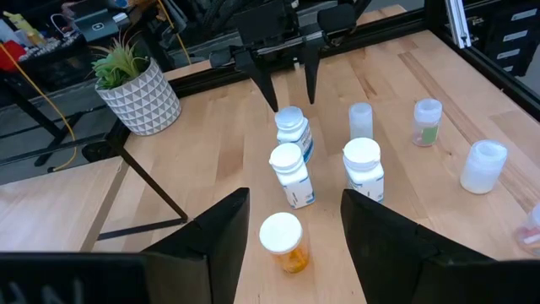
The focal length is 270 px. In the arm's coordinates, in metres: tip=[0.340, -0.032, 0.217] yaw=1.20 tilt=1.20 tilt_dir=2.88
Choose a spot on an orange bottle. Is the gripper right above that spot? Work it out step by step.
Orange bottle: pixel (283, 241)
Spot straight below the gripper: below the image
Gap right in the image ≈ -0.042 m
Gap up in the image ≈ 0.080 m
Image right, in the arm's axes = (cos(yaw), sin(yaw)) = (cos(1.20), sin(1.20)) = (0.362, 0.932)
Image up, in the arm's axes = (-sin(yaw), cos(yaw)) = (-0.932, 0.362)
Move = gap right × image right + gap up × image up = -0.042 × (0.362, 0.932) + 0.080 × (-0.932, 0.362) = (-0.090, -0.010) m
Target = tip + move = (0.340, -0.032) + (-0.090, -0.010) = (0.250, -0.042) m
Length of the move = √((-0.090)² + (-0.010)²) = 0.091 m
Lined up (within 0.02 m)? 0.091 ≥ 0.02, so no
